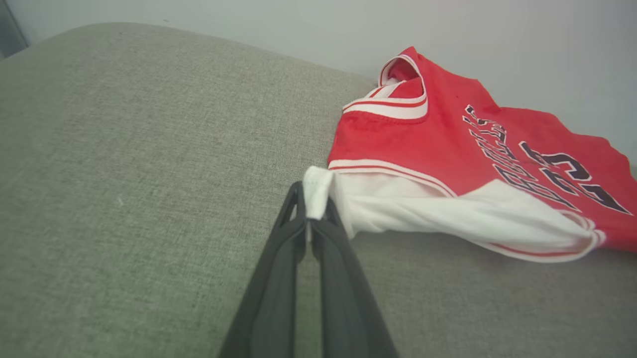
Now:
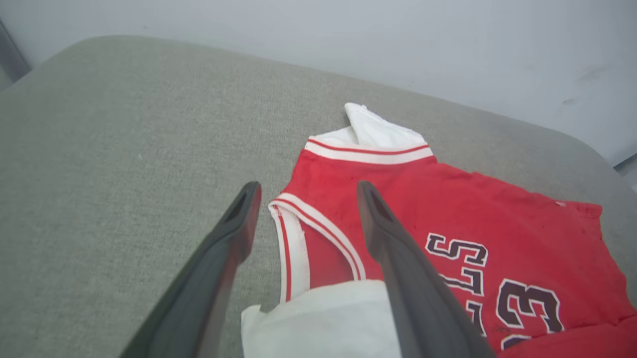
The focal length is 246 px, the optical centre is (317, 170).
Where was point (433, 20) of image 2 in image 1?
[514, 26]
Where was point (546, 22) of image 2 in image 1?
out of view
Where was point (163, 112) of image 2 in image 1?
[169, 125]
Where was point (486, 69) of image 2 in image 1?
[567, 90]
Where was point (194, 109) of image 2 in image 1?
[217, 122]
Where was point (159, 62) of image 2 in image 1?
[174, 55]
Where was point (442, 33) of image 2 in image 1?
[523, 42]
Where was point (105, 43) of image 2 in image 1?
[109, 29]
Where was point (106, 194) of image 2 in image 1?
[48, 275]
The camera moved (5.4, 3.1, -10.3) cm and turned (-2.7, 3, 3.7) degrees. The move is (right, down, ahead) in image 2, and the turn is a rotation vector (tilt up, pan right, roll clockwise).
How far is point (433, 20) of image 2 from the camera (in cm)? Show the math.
Match in image 1: (514, 26)
Lens distortion: too large to triangulate
Depth by eye ≈ 51.3 cm
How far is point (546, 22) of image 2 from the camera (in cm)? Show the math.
Match in image 1: out of view, so can't triangulate
Depth by eye ≈ 50.8 cm
